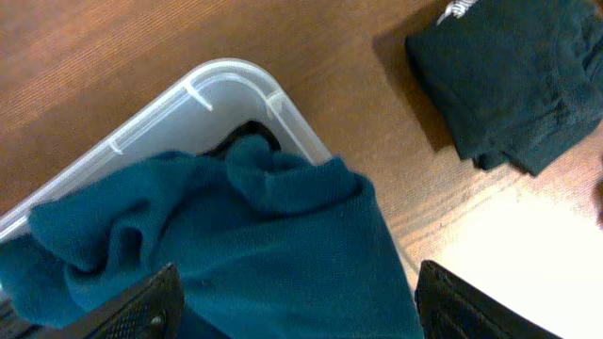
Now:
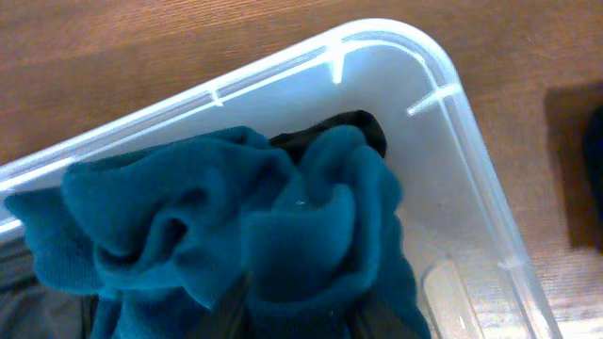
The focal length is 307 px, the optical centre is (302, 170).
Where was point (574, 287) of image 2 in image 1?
[449, 181]
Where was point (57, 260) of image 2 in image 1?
moved
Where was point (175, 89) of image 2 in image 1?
[78, 149]
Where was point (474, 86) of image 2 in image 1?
[316, 56]
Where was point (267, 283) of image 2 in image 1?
moved
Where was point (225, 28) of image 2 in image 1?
[101, 83]
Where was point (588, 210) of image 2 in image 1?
[436, 118]
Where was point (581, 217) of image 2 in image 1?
[434, 125]
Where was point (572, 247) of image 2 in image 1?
[436, 151]
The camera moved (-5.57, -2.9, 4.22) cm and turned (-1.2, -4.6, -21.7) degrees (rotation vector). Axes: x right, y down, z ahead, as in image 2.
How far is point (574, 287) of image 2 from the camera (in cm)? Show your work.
Same point in image 1: (449, 181)
Lens distortion: small
With the camera's turn undone = (449, 181) rotated by (1.2, 4.6, 21.7) degrees = (465, 235)
Shift in x = 465 - 574 = -109 px
Pixels from centre = 465 - 302 = 163 px
Depth = (focal length * move right - pixels from centre * move ahead) / shift = (307 * (-5.57) - 163 * 4.22) / (-109) = (-1709.99 - 687.86) / (-109) = -2397.85 / (-109) = 22.0 cm
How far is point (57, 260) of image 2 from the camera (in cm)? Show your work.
Same point in image 1: it moved, so can't triangulate
Depth by eye: about 10.7 cm
